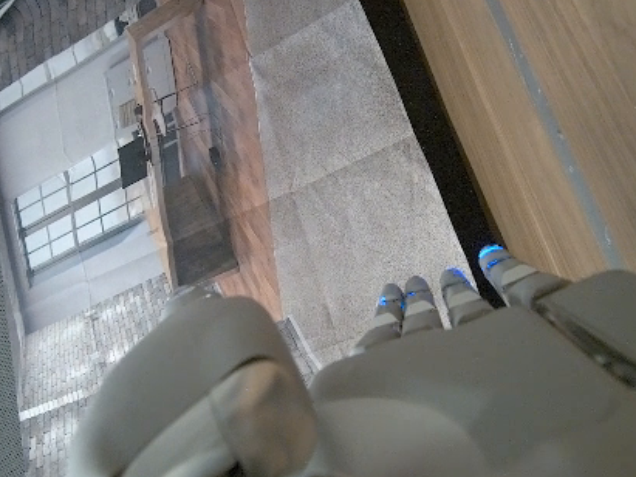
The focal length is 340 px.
Question: Determine whether pixel column 249, row 250 is positioned at a distance of less than 70 cm from the camera. Yes or no?
Answer: yes

Question: Camera-to-pixel column 398, row 175 range? Use cm. A rough figure will do. Leave out the unit.
Answer: 48

Question: Tell me the distance between pixel column 629, row 39 and pixel column 50, row 417. Use cm. A rough figure will do. Leave out the unit.
Answer: 82

Question: What's the straight distance from pixel column 249, row 250 over to pixel column 398, row 175? Use cm. A rough figure will do. Leave out the unit.
Answer: 24

Question: Camera-to-pixel column 339, row 329 range? Use cm. A rough figure will do. Leave out the unit.
Answer: 47

Question: please estimate depth for pixel column 79, row 378
Use cm. A rough figure will do. Leave out the unit.
Answer: 58

Question: Is pixel column 629, row 39 farther from the camera than pixel column 307, row 17, or is it the other way around?
Answer: pixel column 307, row 17

Question: Estimate how far pixel column 79, row 378 lies from pixel column 339, row 329 in the physical scene. Use cm. A rough figure will do. Leave out the unit.
Answer: 46

